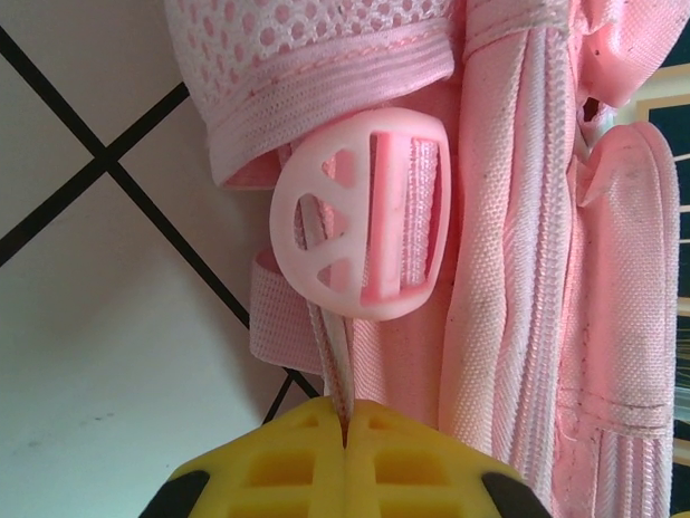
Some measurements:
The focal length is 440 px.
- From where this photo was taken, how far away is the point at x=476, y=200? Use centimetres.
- approx. 8.0 cm
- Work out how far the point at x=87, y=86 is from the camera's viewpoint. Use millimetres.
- approx. 102 mm
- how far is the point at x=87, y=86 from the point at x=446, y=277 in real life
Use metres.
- approx. 0.093 m
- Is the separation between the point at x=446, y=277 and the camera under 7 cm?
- no
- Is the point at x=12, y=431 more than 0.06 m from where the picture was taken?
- yes
